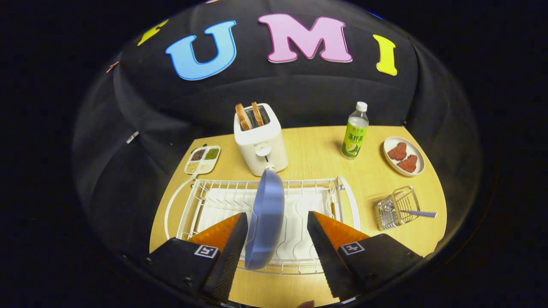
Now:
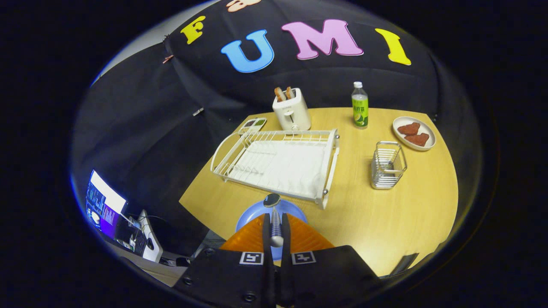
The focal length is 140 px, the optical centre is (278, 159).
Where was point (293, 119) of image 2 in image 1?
[269, 158]
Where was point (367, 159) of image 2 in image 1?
[368, 200]
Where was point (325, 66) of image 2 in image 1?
[301, 72]
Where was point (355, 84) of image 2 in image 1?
[358, 105]
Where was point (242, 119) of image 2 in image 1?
[186, 145]
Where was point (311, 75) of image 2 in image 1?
[281, 84]
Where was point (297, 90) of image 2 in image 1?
[266, 107]
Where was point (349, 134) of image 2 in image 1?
[340, 167]
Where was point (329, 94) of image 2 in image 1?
[301, 110]
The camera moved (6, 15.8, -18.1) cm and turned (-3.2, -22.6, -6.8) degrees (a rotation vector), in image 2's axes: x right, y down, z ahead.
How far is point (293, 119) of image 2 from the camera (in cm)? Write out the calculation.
In image 1: (269, 158)
Lens distortion: too large to triangulate
Estimated depth ≈ 52.8 cm
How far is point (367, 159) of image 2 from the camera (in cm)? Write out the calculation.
In image 1: (368, 200)
Lens distortion: too large to triangulate
Estimated depth ≈ 38.0 cm
